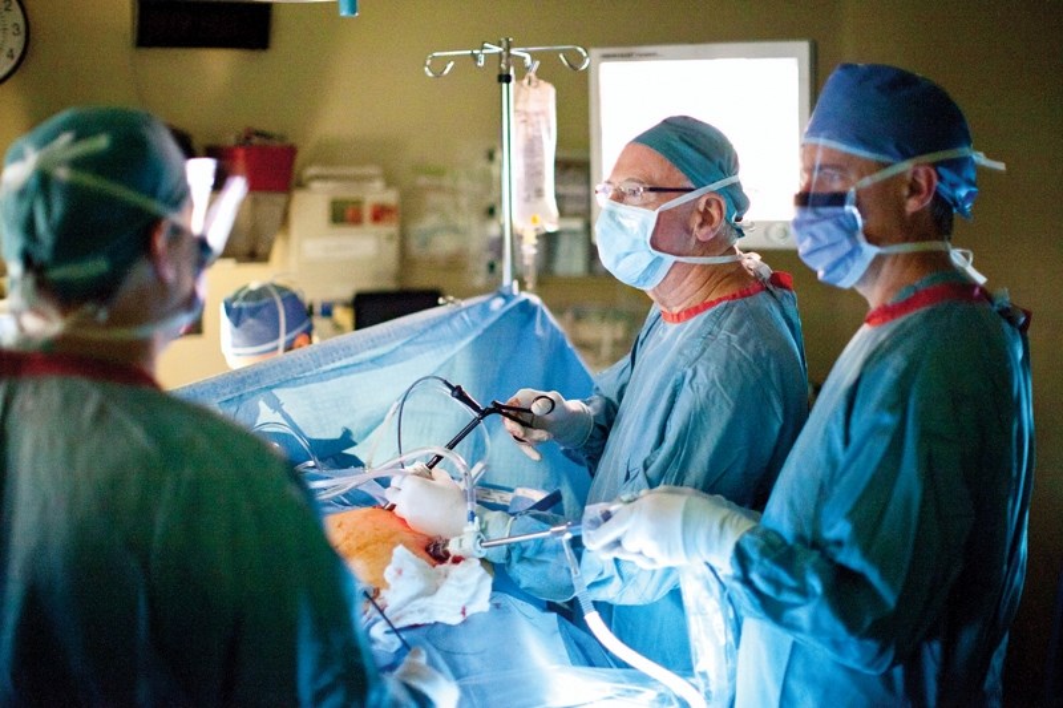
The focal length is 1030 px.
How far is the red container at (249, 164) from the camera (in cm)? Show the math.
Edge pixels: (206, 152), (297, 155)
Actual span ≈ 34.3 cm
Apparent span = √((297 - 206)² + (155 - 152)²) = 91 px
Depth = focal length × actual span / apparent span = 1030 × 34.3 / 91 = 388.2 cm
